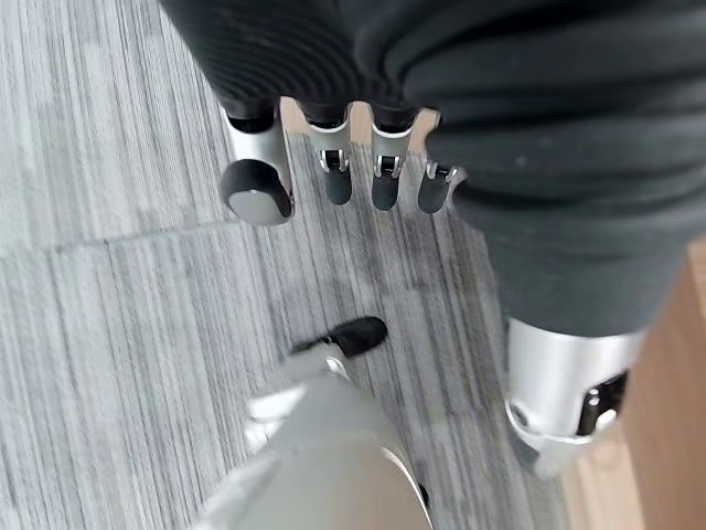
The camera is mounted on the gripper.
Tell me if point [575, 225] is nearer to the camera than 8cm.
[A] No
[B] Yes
[B] Yes

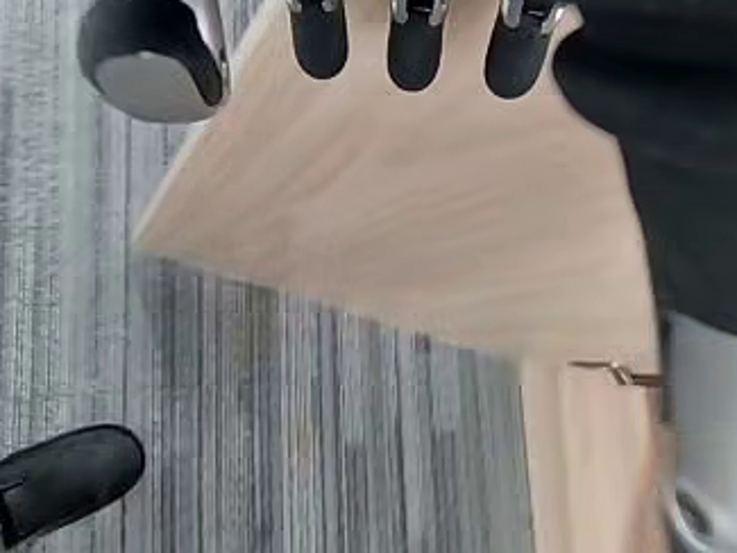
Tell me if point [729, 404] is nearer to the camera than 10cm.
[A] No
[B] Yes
[B] Yes

